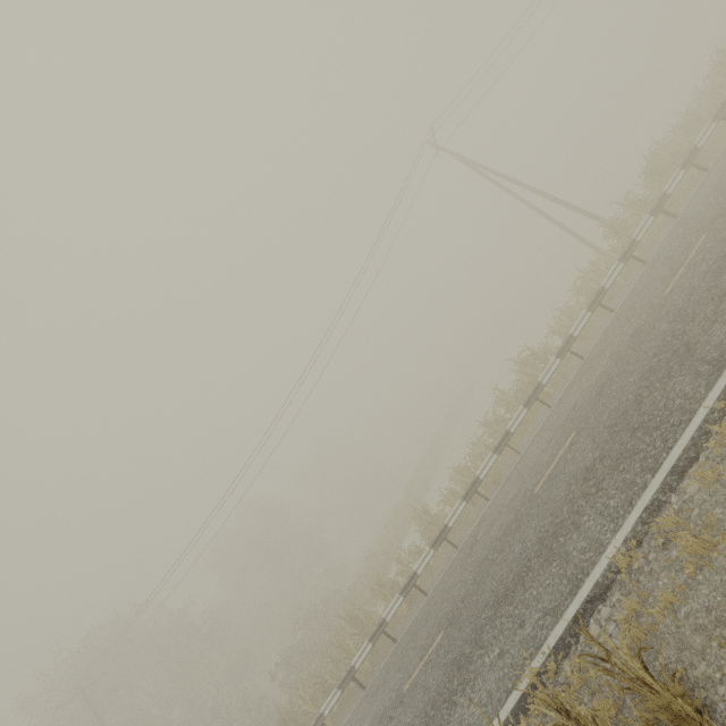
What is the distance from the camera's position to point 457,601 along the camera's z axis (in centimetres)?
924

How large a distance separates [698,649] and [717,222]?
9.50 m

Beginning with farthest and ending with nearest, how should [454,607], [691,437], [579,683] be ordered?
1. [454,607]
2. [691,437]
3. [579,683]

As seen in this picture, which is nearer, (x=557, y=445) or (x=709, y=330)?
(x=709, y=330)

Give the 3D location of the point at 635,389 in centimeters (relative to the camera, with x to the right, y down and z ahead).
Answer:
(557, 54, 741)

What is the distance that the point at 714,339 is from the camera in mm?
6086

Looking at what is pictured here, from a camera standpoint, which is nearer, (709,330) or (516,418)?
(709,330)

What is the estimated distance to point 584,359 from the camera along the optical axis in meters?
12.3

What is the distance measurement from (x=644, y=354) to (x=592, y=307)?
216 inches

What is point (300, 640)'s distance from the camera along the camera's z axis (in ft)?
90.4

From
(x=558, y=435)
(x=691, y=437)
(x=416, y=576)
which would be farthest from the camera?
(x=416, y=576)

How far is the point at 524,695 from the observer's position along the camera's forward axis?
17.2 feet

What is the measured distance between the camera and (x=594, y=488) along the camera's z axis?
664 centimetres

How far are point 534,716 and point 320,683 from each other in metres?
13.6

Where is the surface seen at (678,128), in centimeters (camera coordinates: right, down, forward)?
(1333, -989, 1532)

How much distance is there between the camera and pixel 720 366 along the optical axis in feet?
18.2

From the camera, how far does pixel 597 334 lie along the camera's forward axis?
1342cm

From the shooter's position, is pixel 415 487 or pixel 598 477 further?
pixel 415 487

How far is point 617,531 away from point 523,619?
7.53ft

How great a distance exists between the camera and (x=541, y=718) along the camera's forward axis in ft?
15.6
